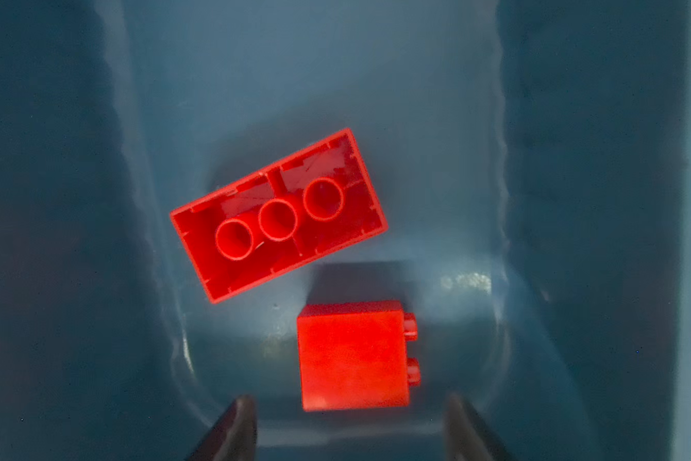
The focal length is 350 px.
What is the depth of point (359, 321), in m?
0.123
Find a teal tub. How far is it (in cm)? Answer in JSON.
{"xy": [41, 174], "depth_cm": 10.1}
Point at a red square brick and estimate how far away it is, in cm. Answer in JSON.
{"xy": [351, 355], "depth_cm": 12.5}
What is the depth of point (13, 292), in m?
0.091
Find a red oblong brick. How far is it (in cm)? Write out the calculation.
Pixel: (280, 217)
Edge pixels: (192, 262), (369, 178)
Apparent size = √((369 - 192)² + (262 - 178)²) = 196 px
Actual size ≈ 6.4 cm
Depth = focal length × actual size / apparent size = 350 × 6.4 / 196 = 11.4 cm
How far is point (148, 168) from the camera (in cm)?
13.2
